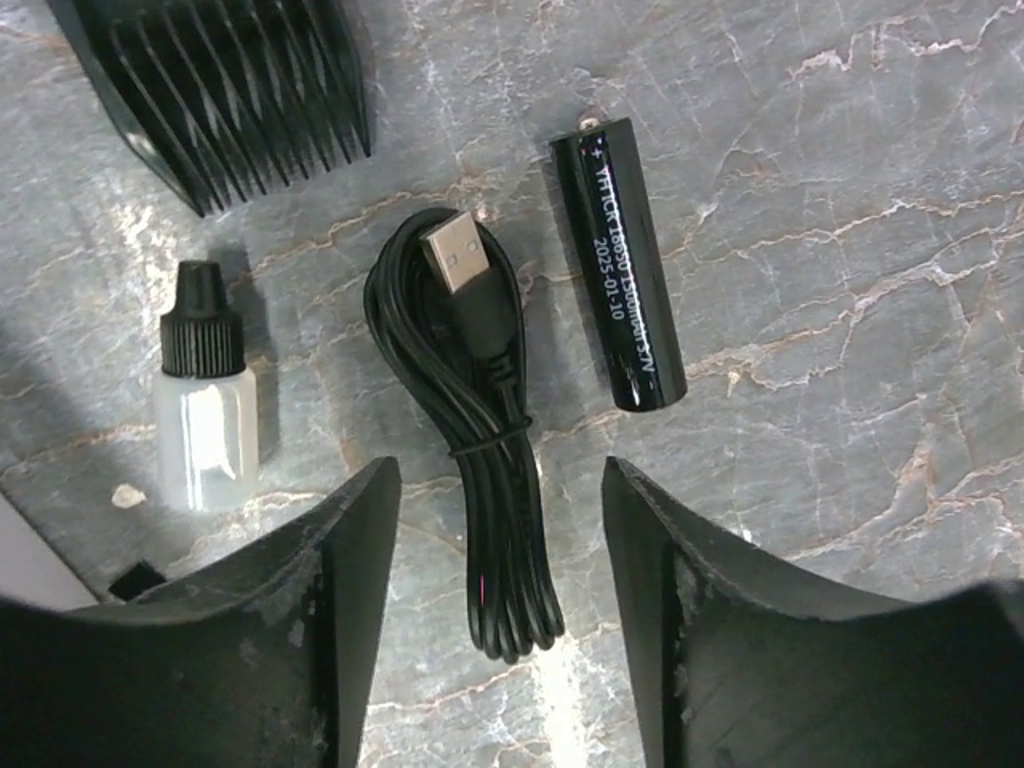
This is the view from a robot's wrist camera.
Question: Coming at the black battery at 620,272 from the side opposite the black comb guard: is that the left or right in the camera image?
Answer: right

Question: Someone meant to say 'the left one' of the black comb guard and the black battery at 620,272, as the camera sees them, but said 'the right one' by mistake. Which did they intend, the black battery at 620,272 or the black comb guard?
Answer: the black comb guard

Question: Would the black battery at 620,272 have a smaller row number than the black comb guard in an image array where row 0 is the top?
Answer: no

